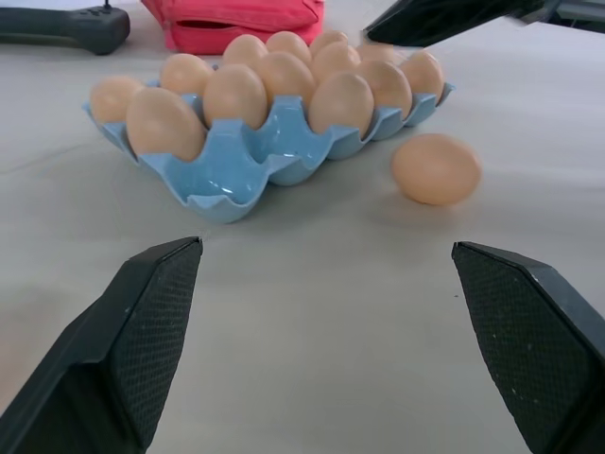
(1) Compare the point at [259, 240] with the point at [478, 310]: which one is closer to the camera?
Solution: the point at [478, 310]
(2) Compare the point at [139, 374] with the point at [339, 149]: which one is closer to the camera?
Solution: the point at [139, 374]
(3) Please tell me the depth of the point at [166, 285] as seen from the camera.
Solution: 7.6 centimeters
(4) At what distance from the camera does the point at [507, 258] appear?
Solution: 8.0 centimeters
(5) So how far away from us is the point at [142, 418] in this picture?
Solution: 6.6 centimeters
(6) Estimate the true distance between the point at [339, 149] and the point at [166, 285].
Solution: 16.1 centimeters
